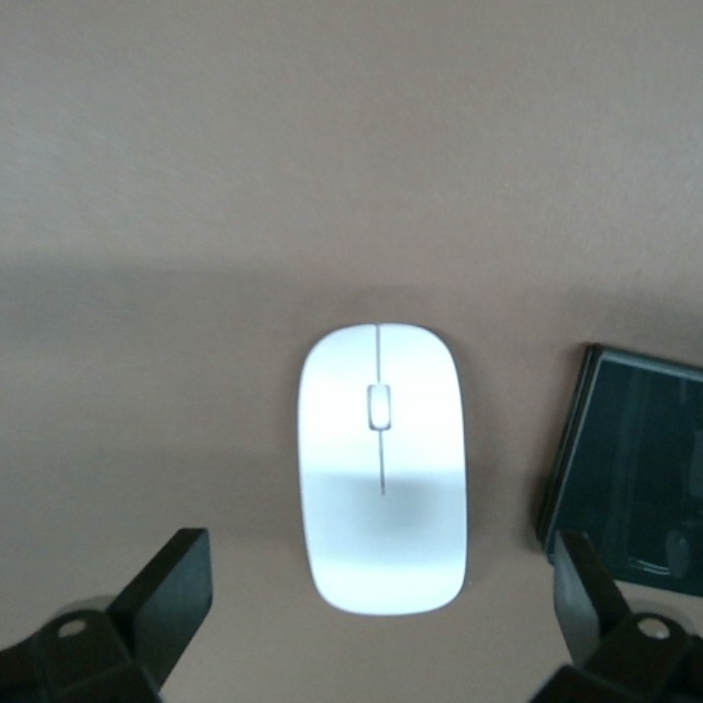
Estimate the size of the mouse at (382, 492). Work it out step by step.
Real span ≈ 10.8 cm
Opposite edges: (376, 325), (388, 614)
Span in the image = √((388 − 376)² + (614 − 325)²) = 289 px
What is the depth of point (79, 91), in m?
0.20
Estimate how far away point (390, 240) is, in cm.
20.6
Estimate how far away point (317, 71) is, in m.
0.20
